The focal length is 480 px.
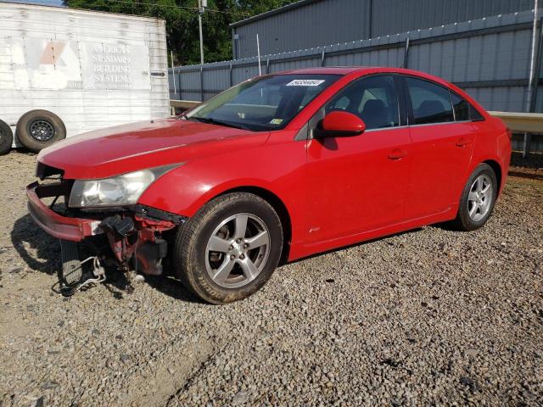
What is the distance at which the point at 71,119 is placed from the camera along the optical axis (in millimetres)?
10477

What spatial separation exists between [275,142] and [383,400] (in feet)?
5.99

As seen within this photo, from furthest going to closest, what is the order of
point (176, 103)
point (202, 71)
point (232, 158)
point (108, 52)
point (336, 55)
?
point (202, 71) > point (176, 103) > point (336, 55) > point (108, 52) > point (232, 158)

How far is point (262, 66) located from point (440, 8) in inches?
250

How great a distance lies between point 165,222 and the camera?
9.85ft

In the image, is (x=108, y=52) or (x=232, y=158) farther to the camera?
(x=108, y=52)

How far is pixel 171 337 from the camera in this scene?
2957 millimetres

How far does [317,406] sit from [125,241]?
4.96 feet

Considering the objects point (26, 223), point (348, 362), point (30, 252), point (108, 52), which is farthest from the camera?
point (108, 52)

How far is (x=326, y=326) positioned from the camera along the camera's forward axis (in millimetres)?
3096

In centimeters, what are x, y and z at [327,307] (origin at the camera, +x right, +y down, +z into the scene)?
(39, 72, 337)

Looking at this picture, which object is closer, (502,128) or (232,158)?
(232,158)

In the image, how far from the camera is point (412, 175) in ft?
13.6

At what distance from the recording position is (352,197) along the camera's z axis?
381 centimetres

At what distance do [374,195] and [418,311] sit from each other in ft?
3.40

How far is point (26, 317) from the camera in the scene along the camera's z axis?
317 cm

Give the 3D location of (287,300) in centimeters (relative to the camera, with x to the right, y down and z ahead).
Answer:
(11, 69, 346)

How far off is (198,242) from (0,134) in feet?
26.8

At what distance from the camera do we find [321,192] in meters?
3.62

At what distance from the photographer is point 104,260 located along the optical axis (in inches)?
129

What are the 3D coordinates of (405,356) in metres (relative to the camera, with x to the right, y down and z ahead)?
(0.77, 0.88, 2.77)

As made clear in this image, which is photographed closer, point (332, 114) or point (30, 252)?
point (332, 114)

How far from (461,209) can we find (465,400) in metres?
2.72
